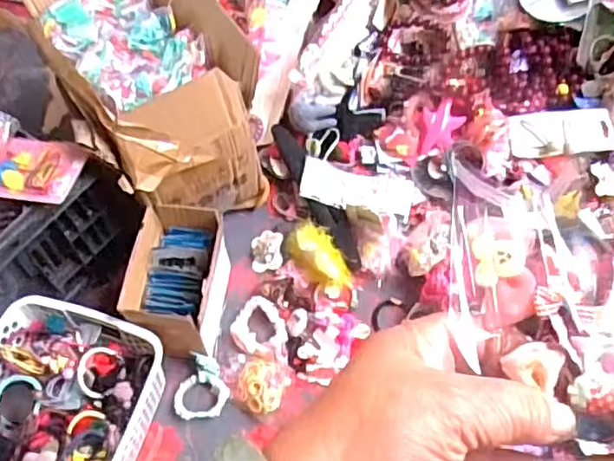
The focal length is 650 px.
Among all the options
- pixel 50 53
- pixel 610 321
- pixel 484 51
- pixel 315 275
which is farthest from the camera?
pixel 484 51

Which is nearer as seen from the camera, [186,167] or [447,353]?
[447,353]

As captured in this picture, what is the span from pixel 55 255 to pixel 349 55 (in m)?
0.49

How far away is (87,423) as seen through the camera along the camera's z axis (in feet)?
2.23

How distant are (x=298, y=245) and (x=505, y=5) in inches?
18.71

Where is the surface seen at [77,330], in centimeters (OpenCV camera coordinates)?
(-26.1, 11.4, 73.6)

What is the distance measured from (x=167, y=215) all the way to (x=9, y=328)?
0.22 meters

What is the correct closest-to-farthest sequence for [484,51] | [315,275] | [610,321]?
[610,321] → [315,275] → [484,51]

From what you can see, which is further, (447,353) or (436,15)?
(436,15)

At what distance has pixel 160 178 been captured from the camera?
0.70m

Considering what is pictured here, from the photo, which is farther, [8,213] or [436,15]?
[436,15]

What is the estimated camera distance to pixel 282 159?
90.2 cm

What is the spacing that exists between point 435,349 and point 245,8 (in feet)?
3.10

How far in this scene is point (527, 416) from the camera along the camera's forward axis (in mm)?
225

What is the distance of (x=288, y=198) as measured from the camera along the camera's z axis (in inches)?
35.60

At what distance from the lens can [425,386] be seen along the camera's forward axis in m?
0.22

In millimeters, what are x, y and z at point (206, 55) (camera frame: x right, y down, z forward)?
(-116, -202, 748)

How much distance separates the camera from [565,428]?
0.24 meters

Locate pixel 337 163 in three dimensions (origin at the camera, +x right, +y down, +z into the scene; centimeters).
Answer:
(4.3, -9.4, 90.2)

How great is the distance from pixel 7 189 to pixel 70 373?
21.2cm

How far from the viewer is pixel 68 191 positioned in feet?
2.23

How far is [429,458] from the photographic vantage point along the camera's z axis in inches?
8.25

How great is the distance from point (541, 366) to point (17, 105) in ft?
3.46
